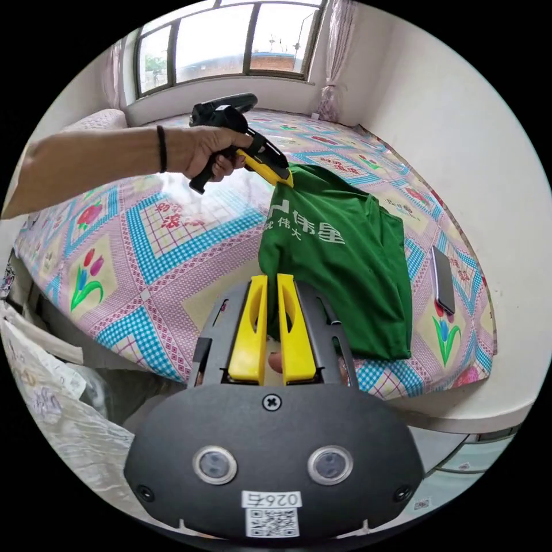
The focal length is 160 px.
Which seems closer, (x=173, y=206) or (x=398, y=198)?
(x=173, y=206)

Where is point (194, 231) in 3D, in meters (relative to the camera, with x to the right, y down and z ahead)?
(-0.154, -0.087, 0.272)

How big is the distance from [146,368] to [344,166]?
773mm

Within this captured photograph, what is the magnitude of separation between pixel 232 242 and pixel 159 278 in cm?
13.9

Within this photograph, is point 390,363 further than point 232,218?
No

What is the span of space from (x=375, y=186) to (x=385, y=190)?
4.6cm

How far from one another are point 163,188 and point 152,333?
37.3cm

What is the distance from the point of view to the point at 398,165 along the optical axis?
2.256 ft

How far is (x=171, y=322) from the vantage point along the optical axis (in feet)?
0.67

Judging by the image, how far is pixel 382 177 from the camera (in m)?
0.50

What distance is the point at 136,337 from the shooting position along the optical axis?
0.596ft

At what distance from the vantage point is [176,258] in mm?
243

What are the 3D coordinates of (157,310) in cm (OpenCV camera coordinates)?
(-18.6, 5.1, 20.7)

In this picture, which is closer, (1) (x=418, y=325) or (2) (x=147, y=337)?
(2) (x=147, y=337)

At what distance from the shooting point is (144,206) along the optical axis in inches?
11.73

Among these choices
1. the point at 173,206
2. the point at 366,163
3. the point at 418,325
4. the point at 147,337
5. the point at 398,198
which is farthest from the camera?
the point at 366,163

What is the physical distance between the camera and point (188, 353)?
7.36 inches

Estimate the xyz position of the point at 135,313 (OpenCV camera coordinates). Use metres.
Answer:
(-0.229, 0.058, 0.199)

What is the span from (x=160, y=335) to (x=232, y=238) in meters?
0.20

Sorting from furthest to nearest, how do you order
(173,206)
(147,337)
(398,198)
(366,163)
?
(366,163), (398,198), (173,206), (147,337)

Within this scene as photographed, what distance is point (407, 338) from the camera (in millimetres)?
204

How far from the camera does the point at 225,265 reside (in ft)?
0.81

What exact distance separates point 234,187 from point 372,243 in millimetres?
327
